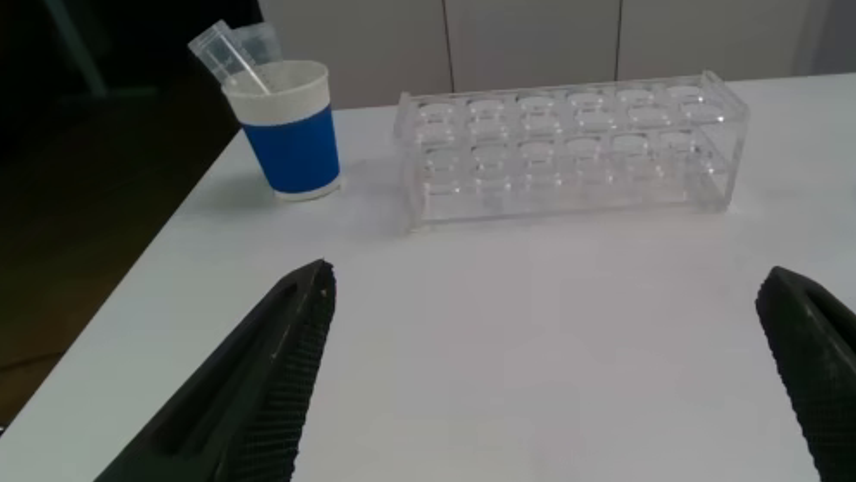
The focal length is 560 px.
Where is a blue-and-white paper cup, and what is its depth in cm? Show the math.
Pixel: (283, 116)
Edge pixels: (273, 62), (290, 199)
Size in the image = √((290 − 273)² + (199 − 62)²) = 138 px
True size ≈ 10.7 cm
Depth = focal length × true size / size in the image = 560 × 10.7 / 138 = 43.4 cm
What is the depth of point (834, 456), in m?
0.09
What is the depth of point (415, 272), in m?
0.38
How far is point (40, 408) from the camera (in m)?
0.31
